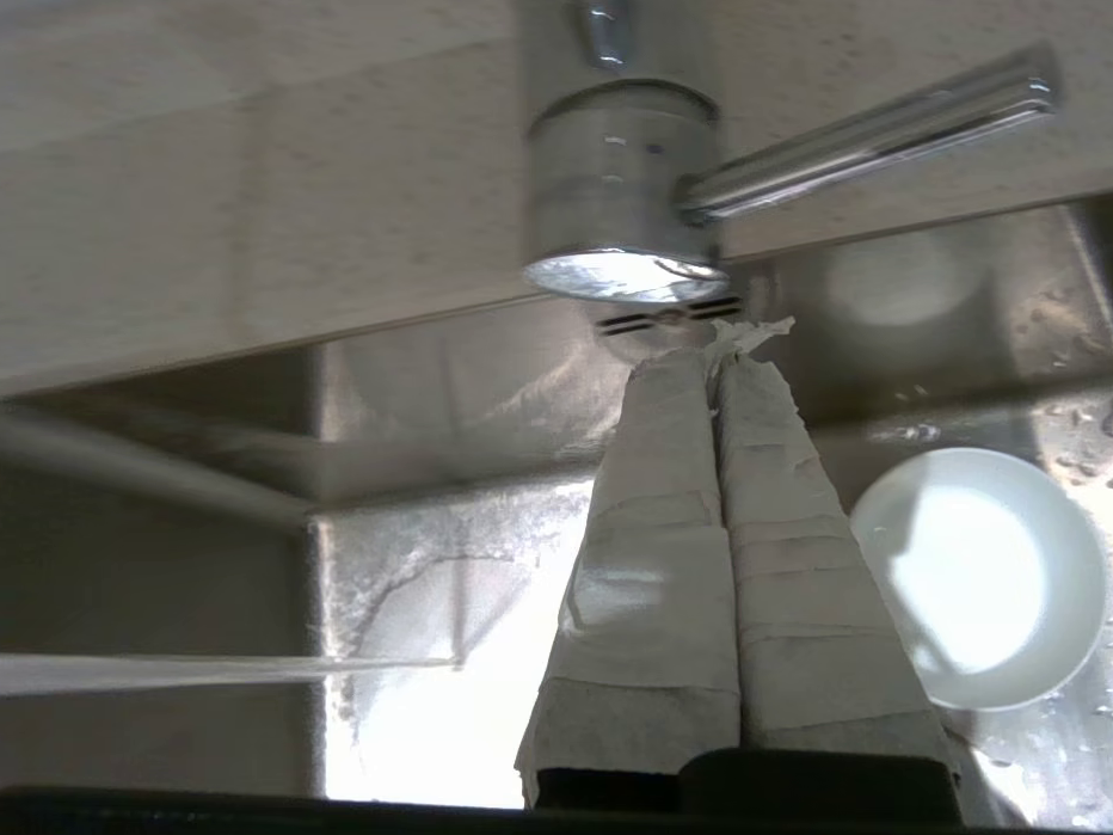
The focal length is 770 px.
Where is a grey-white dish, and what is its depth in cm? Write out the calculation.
Pixel: (978, 579)
Endpoints: (937, 449), (1048, 694)
Apparent size = sqrt((1048 - 937)**2 + (694 - 449)**2) = 269 px
Actual size ~ 13.0 cm
Distance from the camera = focal length * actual size / apparent size = 770 * 13.0 / 269 = 37.2 cm
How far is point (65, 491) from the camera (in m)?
0.302
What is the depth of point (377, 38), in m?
0.245
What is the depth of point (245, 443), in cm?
33.7
